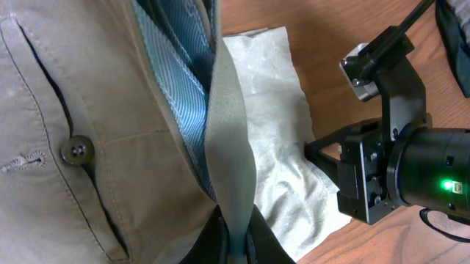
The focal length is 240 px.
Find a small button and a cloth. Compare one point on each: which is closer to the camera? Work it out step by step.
Small button: pixel (77, 149), depth ≈ 21.1 cm
Cloth: pixel (296, 204), depth ≈ 25.9 cm
Compare the depths: 21.1 < 25.9
Closer to the camera: small button
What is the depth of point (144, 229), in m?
0.21
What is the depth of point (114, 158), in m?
0.22
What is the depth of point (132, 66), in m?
0.24
